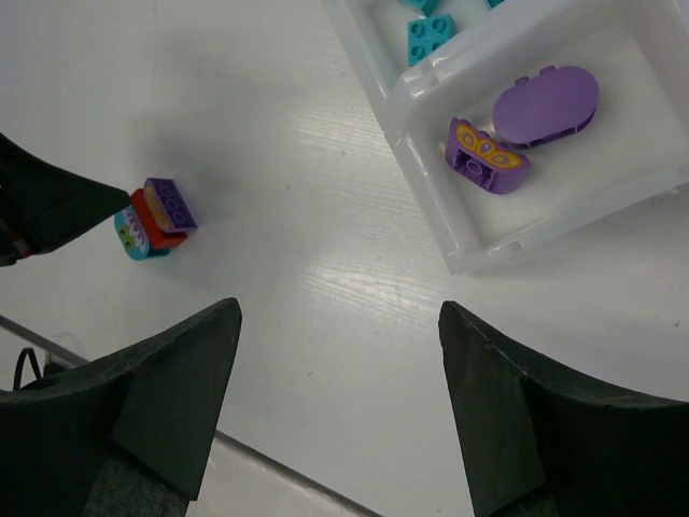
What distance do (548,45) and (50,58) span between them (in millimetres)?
574

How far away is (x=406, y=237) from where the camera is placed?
1.164 feet

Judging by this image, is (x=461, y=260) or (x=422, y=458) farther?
(x=422, y=458)

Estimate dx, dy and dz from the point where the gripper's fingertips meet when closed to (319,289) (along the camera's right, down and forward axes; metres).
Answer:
(-0.026, 0.012, 0.246)

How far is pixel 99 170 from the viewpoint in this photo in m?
0.504

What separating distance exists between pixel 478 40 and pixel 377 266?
19.1 centimetres

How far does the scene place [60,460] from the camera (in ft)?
0.202

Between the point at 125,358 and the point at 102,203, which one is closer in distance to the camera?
the point at 125,358

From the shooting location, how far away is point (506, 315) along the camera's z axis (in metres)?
0.328

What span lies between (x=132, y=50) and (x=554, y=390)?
539 mm

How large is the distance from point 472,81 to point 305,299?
0.781 ft

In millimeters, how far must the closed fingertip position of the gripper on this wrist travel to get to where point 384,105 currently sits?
198

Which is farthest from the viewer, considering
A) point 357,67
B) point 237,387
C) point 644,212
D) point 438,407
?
point 237,387

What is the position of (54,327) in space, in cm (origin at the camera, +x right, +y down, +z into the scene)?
(-41.4, 9.9, 58.0)

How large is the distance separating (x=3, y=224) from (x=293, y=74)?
0.254 m

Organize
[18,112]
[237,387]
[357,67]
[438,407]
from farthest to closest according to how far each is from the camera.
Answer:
[18,112] > [237,387] > [438,407] > [357,67]

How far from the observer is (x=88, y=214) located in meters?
0.325

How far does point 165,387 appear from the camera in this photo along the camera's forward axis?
94 mm

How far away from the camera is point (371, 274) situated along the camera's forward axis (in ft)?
1.219

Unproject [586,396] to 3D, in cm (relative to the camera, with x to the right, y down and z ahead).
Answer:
(3.7, 2.2, 6.7)

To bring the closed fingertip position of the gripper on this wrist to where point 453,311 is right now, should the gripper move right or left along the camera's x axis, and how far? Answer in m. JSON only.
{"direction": "right", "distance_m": 0.037}

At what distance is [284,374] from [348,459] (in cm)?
10.2

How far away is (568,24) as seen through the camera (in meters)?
0.241

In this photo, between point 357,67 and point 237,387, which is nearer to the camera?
point 357,67

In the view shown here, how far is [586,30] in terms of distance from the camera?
26.0 centimetres

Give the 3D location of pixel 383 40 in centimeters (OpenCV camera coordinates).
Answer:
(2.5, -17.5, 34.0)

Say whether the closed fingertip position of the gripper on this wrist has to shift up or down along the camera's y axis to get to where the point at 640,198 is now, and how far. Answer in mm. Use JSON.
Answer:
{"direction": "up", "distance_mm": 49}
